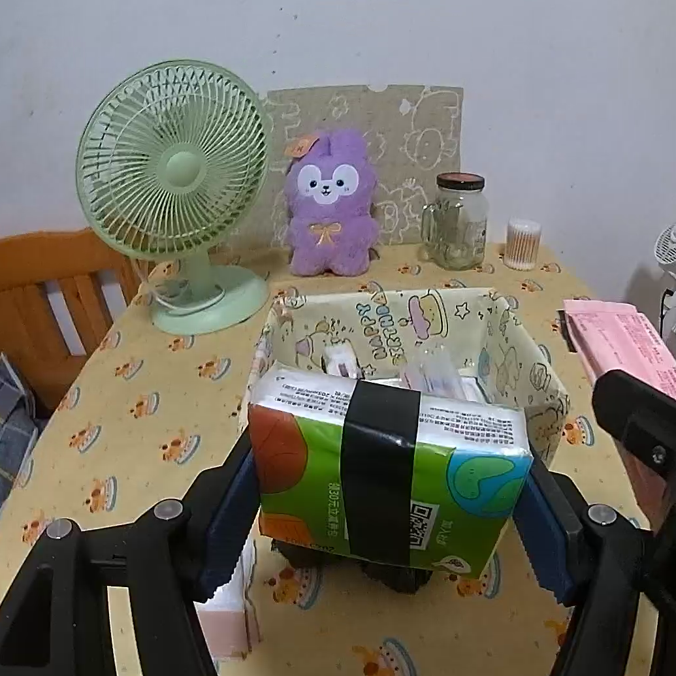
Query: A rangefinder aimed at the purple plush accidentally measured the green fan instead. Is the resulting reading for the purple plush too high or too low? Answer in JSON.
Result: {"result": "too low"}
Query: If the purple plush were spun around to face directly toward the green fan, which side of the picture would it be facing, right or left? Answer in JSON.
Result: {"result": "left"}
Query: Suppose a gust pushed the purple plush leftward in the camera's view. Would that bring it nearer to the green fan side to side? Answer in JSON.
Result: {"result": "yes"}
Query: Applying a synthetic depth-of-field filter focused right near the lens, which would lose less detail, the purple plush or the green fan? Answer in JSON.
Result: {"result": "the green fan"}
